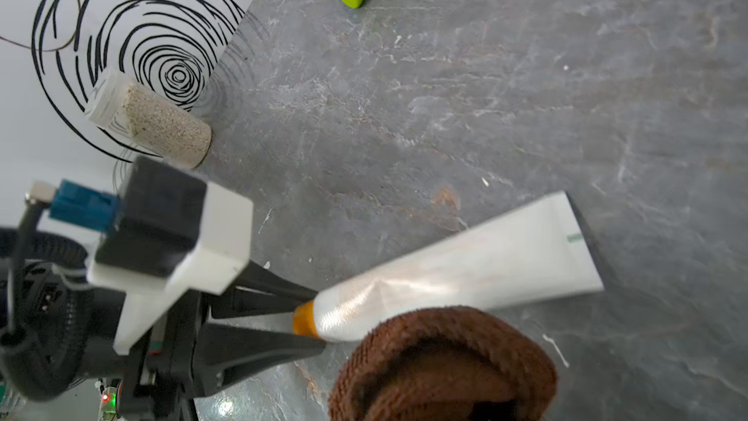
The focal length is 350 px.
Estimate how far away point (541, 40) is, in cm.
20.8
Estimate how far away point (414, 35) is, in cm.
27.9
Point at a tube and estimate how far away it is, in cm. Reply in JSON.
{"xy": [519, 259], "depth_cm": 16.7}
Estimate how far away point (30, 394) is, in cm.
15.6
